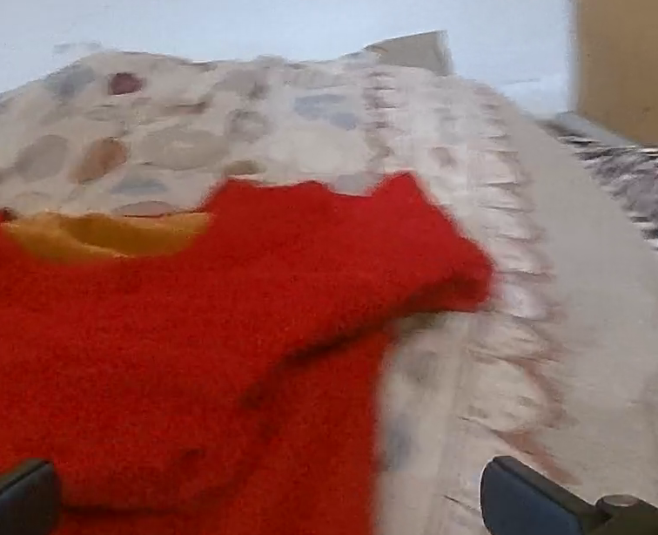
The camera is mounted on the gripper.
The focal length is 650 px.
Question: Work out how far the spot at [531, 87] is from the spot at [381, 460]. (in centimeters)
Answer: About 138.5 centimeters.

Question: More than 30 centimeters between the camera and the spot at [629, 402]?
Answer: No.

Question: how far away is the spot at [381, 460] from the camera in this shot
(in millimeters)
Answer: About 221 millimeters.

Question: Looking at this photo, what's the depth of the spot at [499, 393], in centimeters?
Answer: About 25.6 centimeters.

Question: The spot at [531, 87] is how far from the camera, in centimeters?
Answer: About 143.3 centimeters.

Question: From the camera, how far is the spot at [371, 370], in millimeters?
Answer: About 259 millimeters.

